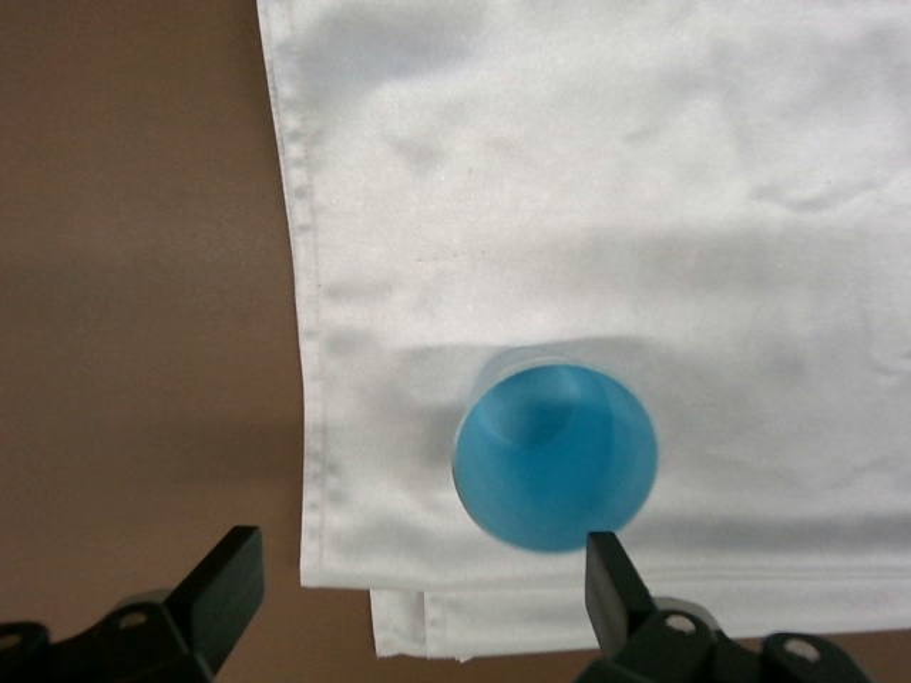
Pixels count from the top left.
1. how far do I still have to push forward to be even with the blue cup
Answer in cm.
Around 11 cm
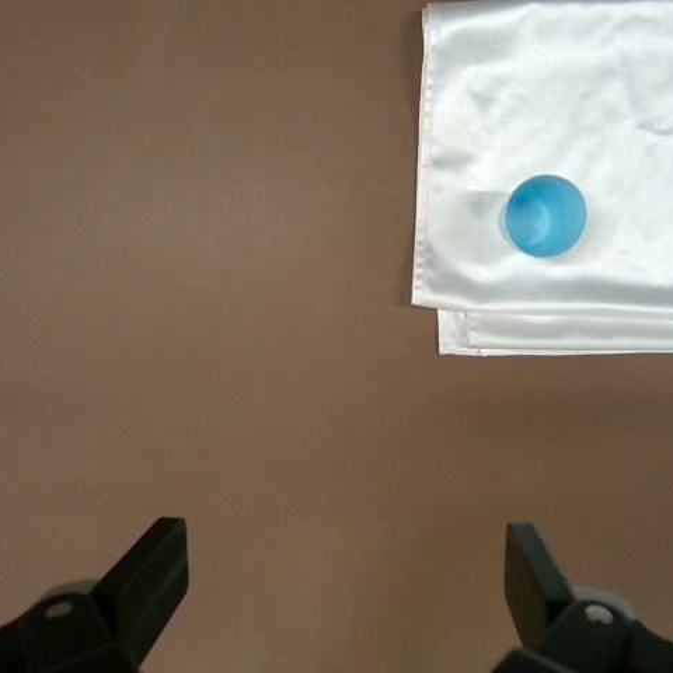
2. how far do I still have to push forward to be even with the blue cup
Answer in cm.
Around 38 cm
